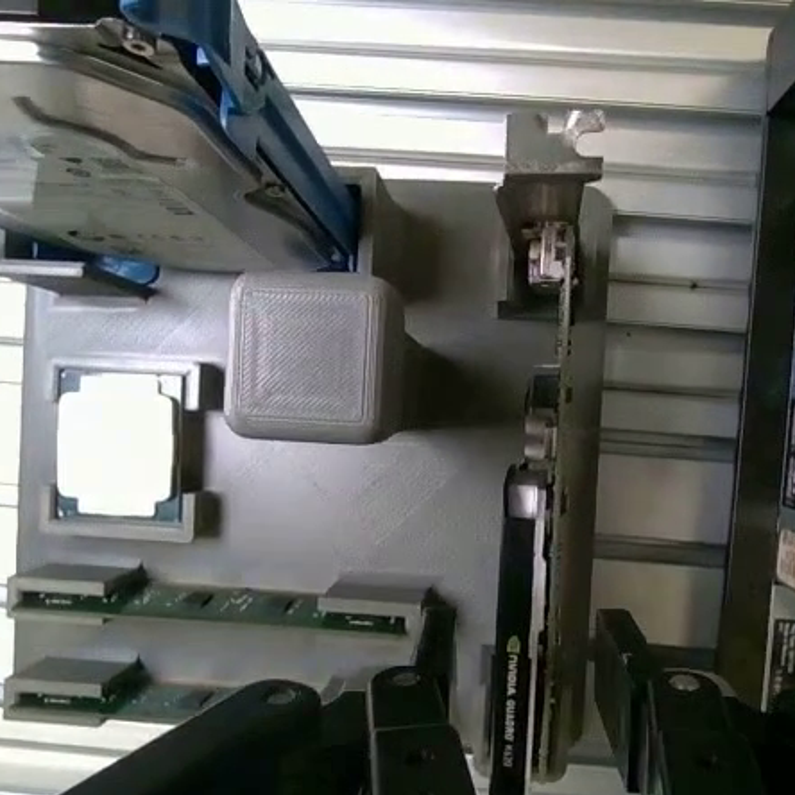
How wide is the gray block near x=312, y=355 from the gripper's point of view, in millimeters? 30 mm
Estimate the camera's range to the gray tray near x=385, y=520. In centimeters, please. 25.9 cm
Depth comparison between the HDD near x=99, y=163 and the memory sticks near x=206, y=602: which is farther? The memory sticks
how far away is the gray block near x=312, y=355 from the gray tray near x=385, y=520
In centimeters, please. 14.9 cm
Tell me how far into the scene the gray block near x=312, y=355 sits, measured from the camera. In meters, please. 0.117 m
